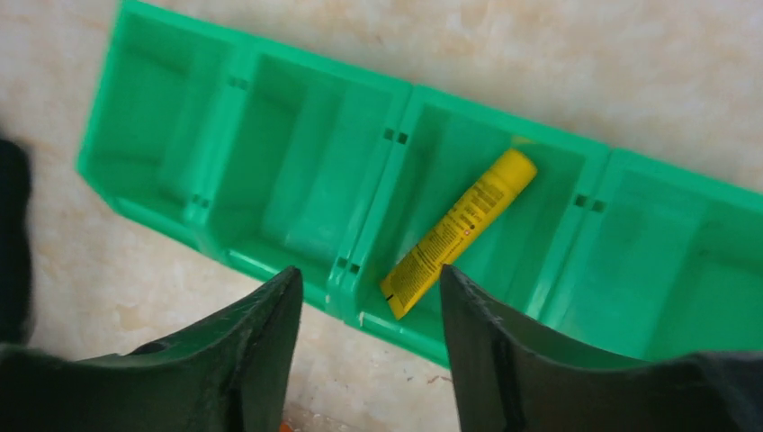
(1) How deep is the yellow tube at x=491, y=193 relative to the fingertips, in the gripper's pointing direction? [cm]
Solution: Around 11.1 centimeters to go.
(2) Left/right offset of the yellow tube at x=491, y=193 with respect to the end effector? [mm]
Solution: Roughly 82 millimeters to the right.
